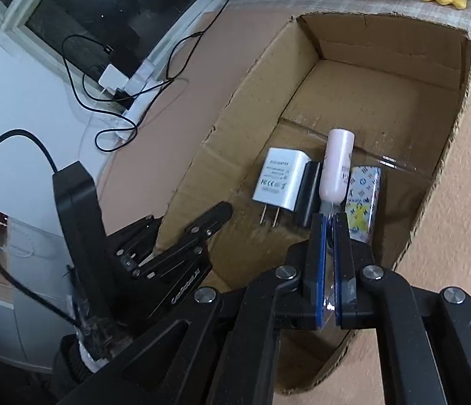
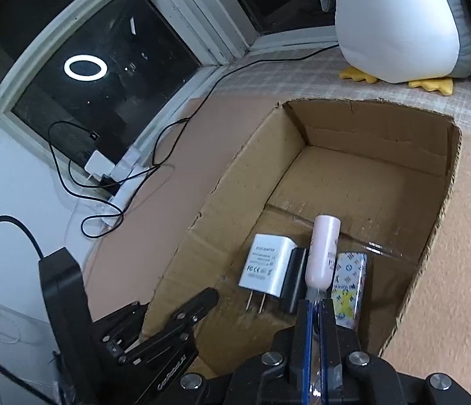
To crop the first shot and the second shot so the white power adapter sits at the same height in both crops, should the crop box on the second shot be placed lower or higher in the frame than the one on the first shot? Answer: lower
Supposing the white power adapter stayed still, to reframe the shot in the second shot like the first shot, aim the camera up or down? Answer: down
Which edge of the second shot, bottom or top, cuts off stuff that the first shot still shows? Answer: bottom
